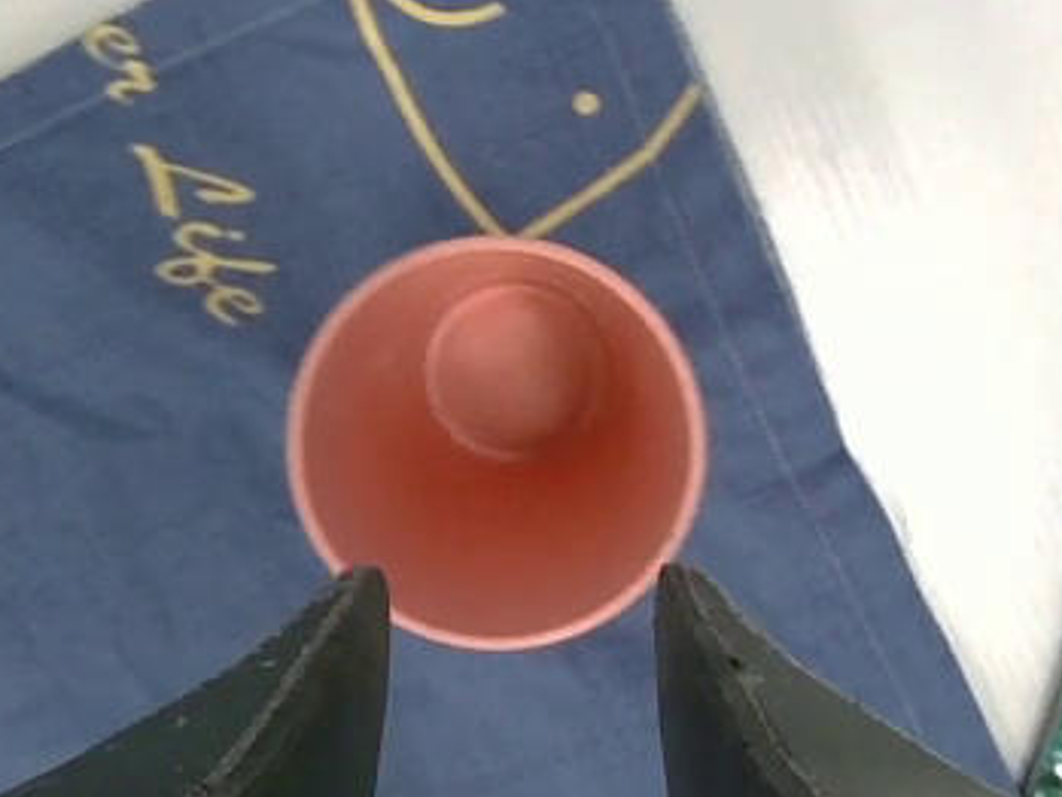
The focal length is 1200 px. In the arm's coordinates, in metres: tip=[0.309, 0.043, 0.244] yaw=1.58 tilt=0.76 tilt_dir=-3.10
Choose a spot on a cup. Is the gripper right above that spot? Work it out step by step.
Cup: at (497, 442)
Spot straight below the gripper: (548, 402)
Offset right in the picture: about -0.016 m
Offset up in the picture: about -0.013 m
Picture right, in the arm's axes = (cos(yaw), sin(yaw)) = (cos(1.58), sin(1.58)) = (-0.009, 1.000)
Picture up, in the arm's axes = (-sin(yaw), cos(yaw)) = (-1.000, -0.009)
Move = offset right * picture right + offset up * picture up = -0.016 * (-0.009, 1.000) + (-0.013) * (-1.000, -0.009) = (0.013, -0.016) m
Goal = tip + move = (0.309, 0.043) + (0.013, -0.016) = (0.322, 0.027) m
Length of the move = sqrt(0.013^2 + (-0.016)^2) = 0.021 m
Lined up (within 0.02 m)? 0.021 >= 0.02, so no
